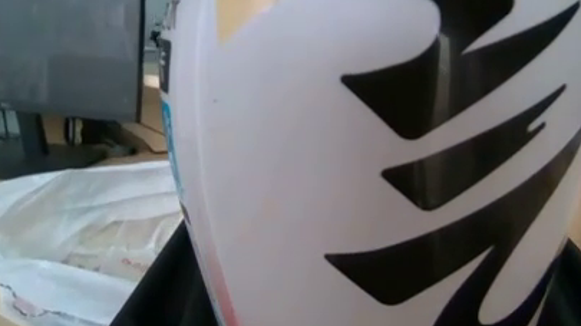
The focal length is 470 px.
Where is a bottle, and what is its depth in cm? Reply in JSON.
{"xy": [386, 191], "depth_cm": 5.9}
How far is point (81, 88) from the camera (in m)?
0.79
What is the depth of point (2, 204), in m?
0.53
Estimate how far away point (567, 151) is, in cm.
6.4
